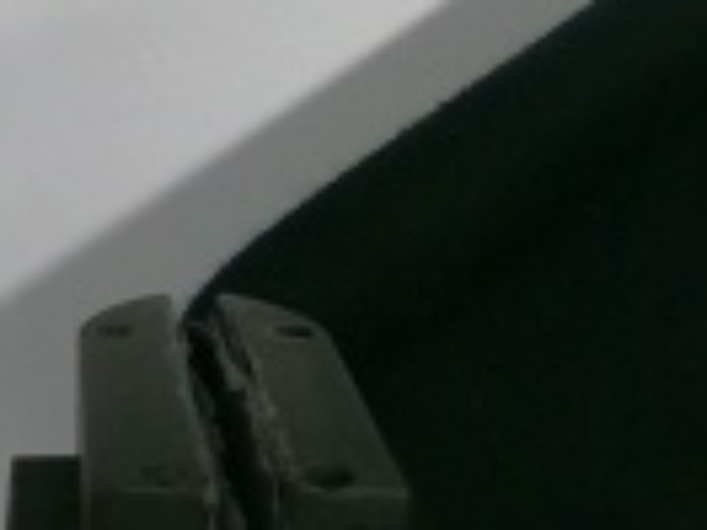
viewer distance to the surface at 313,157:
22 cm
viewer distance to the surface at 83,216:
20 cm
viewer distance to the surface at 661,505:
20 cm
viewer distance to the surface at 324,275:
19 cm
viewer distance to the surface at 490,377:
20 cm
viewer distance to the surface at 50,414:
18 cm
dist the surface at 522,163 to the surface at 490,377:
4 cm
sensor-to-surface at 522,163 distance:
21 cm
